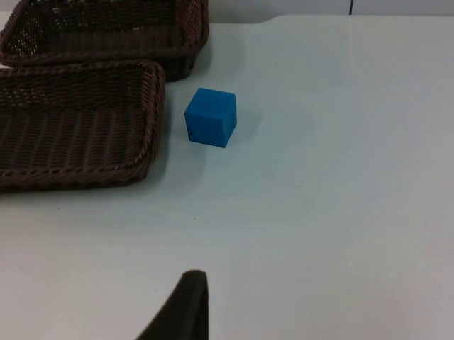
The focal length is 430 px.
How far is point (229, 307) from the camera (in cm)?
40.6
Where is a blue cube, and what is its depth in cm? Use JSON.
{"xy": [211, 117], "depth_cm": 50.6}
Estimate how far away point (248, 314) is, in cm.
40.0
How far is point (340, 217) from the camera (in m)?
0.461
